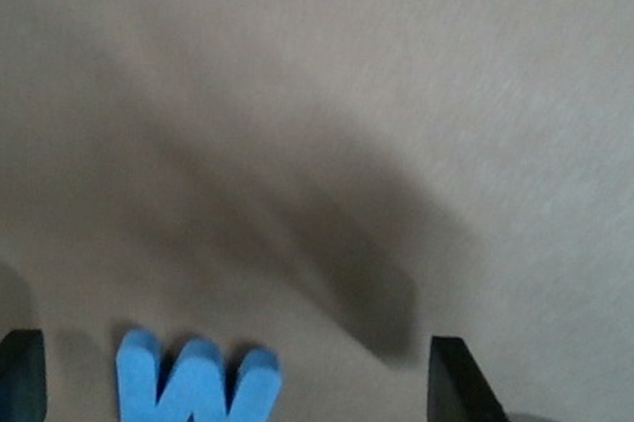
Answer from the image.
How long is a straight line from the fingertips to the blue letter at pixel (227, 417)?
0.013 m

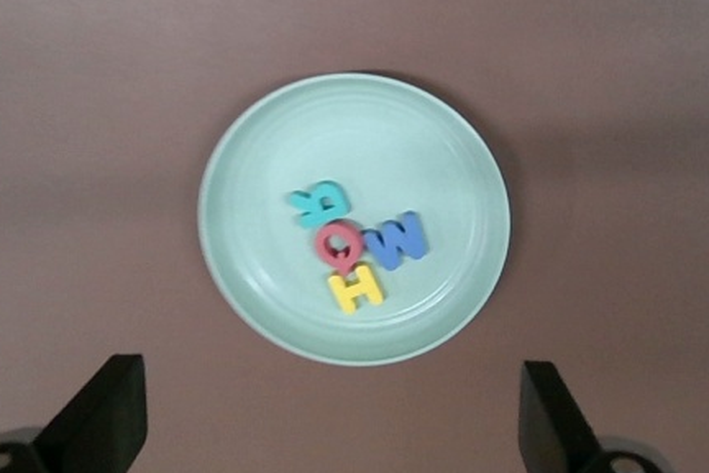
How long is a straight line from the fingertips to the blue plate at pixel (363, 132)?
0.263 m

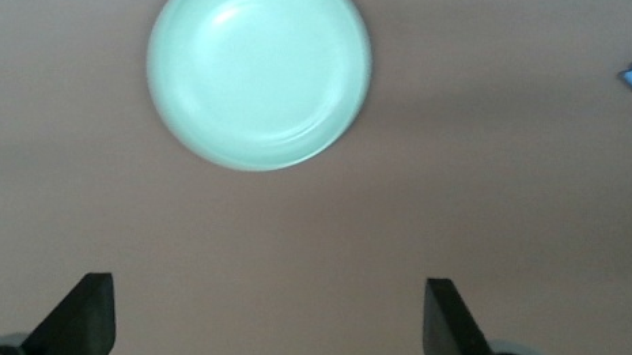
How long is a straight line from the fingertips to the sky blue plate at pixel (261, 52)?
0.361 m

